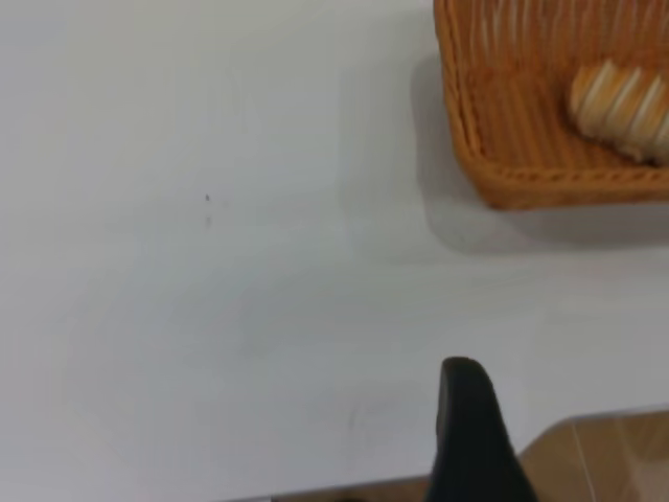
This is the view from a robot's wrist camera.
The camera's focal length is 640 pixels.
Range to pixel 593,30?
541 mm
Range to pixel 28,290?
488 mm
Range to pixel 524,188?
408 mm
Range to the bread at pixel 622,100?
476 mm
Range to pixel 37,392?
452 mm
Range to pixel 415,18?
604 mm
